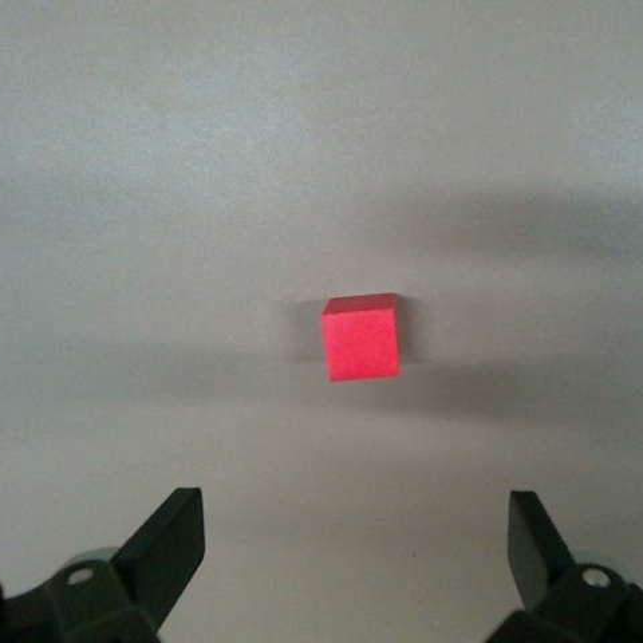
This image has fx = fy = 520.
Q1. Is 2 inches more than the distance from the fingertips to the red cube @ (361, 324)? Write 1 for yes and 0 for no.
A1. 0

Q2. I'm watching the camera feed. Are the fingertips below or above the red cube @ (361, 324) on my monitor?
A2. below

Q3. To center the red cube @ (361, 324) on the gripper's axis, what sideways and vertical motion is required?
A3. left: 0.1 inches / up: 2.2 inches

